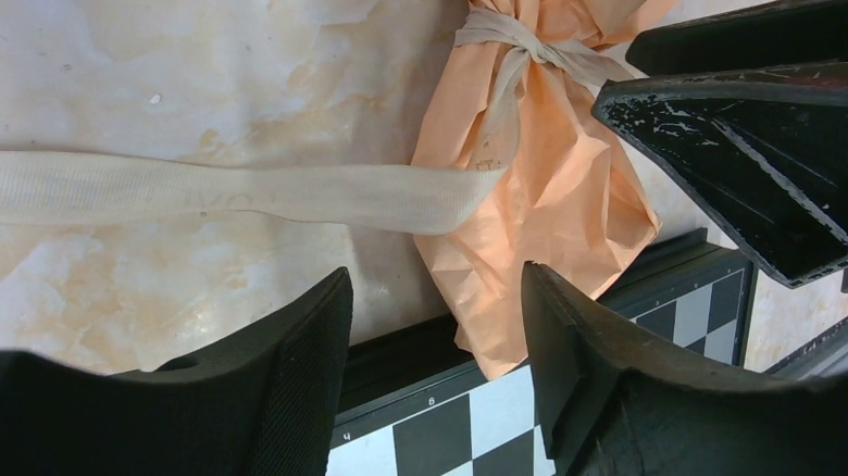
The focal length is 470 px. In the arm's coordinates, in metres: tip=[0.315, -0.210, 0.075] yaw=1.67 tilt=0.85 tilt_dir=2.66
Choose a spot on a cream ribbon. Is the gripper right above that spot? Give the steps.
Cream ribbon: pixel (36, 187)
Going straight down, the gripper lands at: (368, 238)
Gap right in the picture ~ -0.107 m
Gap up in the picture ~ 0.030 m
Picture right, in the arm's axes = (cos(yaw), sin(yaw)) = (cos(1.67), sin(1.67)) = (-0.099, 0.995)
Picture up, in the arm's axes = (-sin(yaw), cos(yaw)) = (-0.995, -0.099)
Move = gap right * picture right + gap up * picture up = -0.107 * (-0.099, 0.995) + 0.030 * (-0.995, -0.099) = (-0.019, -0.109) m
Goal = tip + move = (0.315, -0.210) + (-0.019, -0.109) = (0.296, -0.319) m
Distance to move = sqrt((-0.019)**2 + (-0.109)**2) = 0.111 m
Lined up (within 0.02 m)? 0.111 >= 0.02, so no
